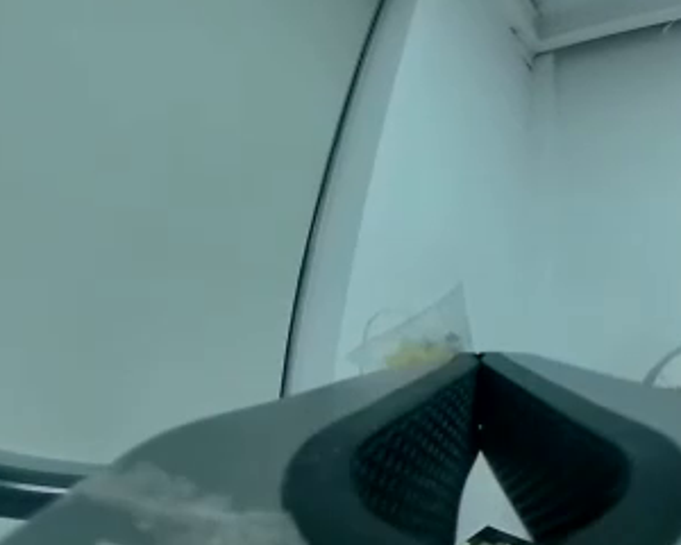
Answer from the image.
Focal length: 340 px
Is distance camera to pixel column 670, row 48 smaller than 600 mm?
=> No
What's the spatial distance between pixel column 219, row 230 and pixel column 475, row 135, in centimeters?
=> 99.9 cm
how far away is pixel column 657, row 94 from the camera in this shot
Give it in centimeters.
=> 101.7 cm
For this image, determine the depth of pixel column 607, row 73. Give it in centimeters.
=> 122.1 cm
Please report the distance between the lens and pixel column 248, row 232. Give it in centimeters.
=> 98.8 cm
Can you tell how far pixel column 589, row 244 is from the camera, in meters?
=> 1.304 m
